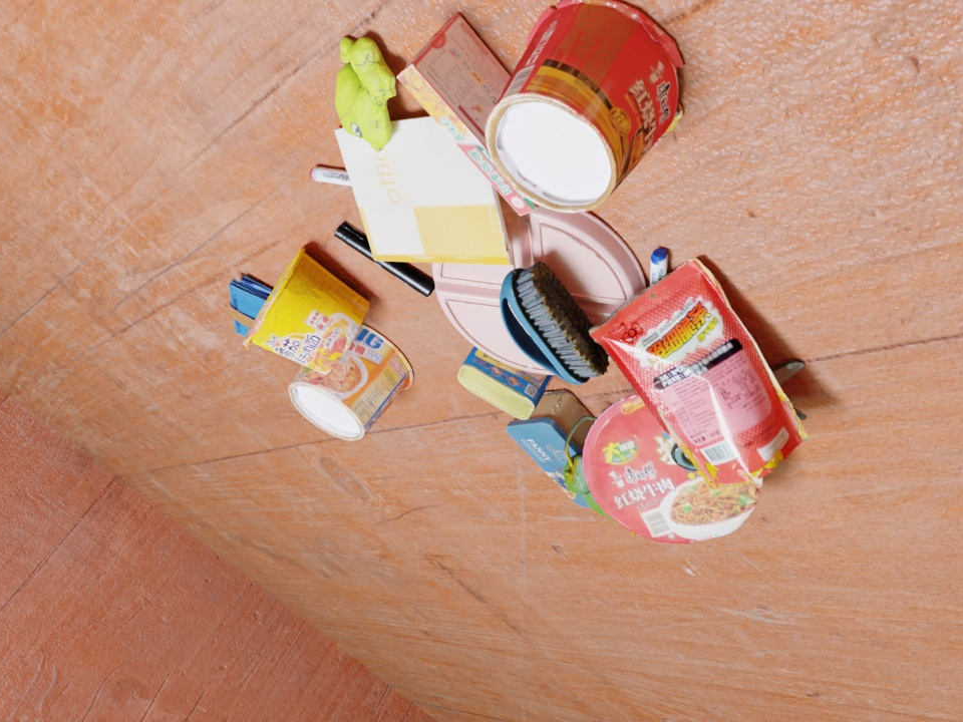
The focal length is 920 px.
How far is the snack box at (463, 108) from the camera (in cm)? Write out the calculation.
Opposite edges: (407, 64), (535, 207)
Actual span ≈ 16.1 cm
Span in the image = sqrt((535 - 407)^2 + (207 - 64)^2) = 192 px
Depth = focal length * actual span / span in the image = 920 * 16.1 / 192 = 77.1 cm
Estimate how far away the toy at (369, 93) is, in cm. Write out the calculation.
Opposite edges: (371, 38), (362, 139)
Actual span ≈ 9.4 cm
Span in the image = sqrt((371 - 362)^2 + (139 - 38)^2) = 101 px
Depth = focal length * actual span / span in the image = 920 * 9.4 / 101 = 85.6 cm
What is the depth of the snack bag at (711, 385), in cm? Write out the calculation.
Opposite edges: (641, 292), (775, 468)
Actual span ≈ 21.1 cm
Span in the image = sqrt((775 - 641)^2 + (468 - 292)^2) = 221 px
Depth = focal length * actual span / span in the image = 920 * 21.1 / 221 = 87.8 cm
